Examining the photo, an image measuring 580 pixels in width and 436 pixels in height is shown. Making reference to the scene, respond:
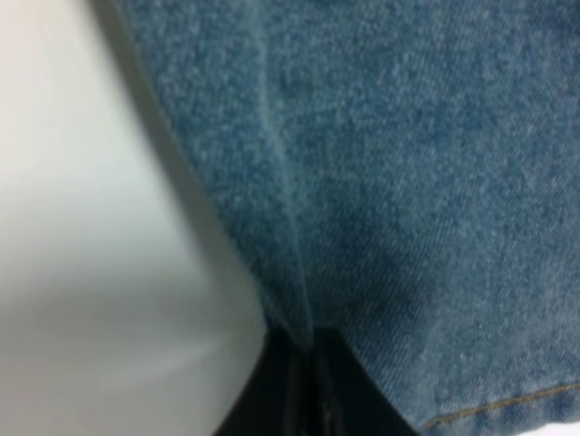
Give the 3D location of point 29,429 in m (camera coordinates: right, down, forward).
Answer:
(-0.055, 0.045, 0.128)

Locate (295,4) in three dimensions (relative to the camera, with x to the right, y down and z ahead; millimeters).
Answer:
(1, -43, 124)

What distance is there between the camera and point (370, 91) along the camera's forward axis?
5.04 inches

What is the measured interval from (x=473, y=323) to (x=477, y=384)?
1.7 centimetres

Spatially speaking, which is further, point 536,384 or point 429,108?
point 536,384

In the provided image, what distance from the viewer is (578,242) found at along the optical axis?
5.83 inches

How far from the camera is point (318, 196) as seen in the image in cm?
13.0

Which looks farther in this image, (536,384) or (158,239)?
(536,384)

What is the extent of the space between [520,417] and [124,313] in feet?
0.334

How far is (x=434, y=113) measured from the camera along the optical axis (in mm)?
132

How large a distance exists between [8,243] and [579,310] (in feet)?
0.431

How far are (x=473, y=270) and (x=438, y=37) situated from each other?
0.173 feet

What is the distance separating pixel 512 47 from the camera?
0.135 metres

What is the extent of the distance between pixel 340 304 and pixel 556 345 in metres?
0.060

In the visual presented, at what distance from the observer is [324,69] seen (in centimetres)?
12.6

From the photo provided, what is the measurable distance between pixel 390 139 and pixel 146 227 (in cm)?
5.4

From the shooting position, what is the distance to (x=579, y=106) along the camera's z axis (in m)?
0.141

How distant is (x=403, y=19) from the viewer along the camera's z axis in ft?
0.418

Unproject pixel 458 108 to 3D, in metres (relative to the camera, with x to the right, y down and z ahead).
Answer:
(0.037, -0.024, 0.133)

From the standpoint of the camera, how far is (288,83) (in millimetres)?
126
